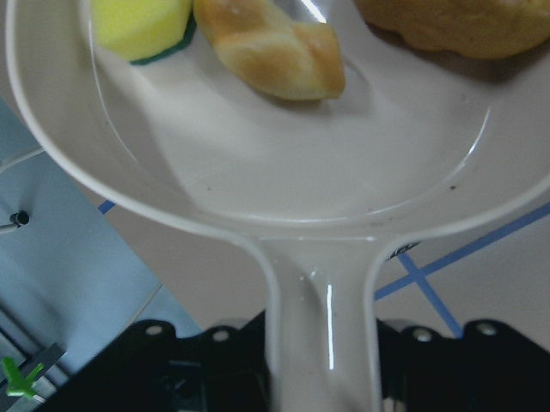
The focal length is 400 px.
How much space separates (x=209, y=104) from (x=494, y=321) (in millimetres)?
165

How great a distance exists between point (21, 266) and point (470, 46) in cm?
166.0

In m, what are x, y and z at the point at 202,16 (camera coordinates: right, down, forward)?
(-0.035, -0.087, 0.184)

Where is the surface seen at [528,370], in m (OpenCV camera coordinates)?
(0.056, 0.037, 0.088)

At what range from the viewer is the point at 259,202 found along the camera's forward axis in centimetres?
20.0

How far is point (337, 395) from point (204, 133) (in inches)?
5.87

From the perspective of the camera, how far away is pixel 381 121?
212mm

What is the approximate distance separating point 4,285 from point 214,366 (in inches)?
69.00

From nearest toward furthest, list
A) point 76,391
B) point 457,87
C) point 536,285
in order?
point 76,391
point 457,87
point 536,285

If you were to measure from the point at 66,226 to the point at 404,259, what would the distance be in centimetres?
130.0

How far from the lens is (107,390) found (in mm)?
85

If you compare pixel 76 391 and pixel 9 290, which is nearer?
pixel 76 391

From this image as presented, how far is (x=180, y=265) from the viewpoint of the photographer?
431mm

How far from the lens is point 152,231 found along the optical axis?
42.6cm

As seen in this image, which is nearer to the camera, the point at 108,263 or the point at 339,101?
the point at 339,101

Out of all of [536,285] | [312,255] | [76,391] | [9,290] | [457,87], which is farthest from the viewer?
[9,290]

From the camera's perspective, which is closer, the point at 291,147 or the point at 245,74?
the point at 245,74

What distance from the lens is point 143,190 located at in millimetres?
184

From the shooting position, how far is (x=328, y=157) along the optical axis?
0.210 metres

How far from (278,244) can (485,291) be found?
0.306 metres

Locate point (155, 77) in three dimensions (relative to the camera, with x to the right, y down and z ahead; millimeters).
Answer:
(-65, -67, 209)

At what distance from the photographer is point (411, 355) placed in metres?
0.099

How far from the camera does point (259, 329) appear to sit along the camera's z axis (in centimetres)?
11.2
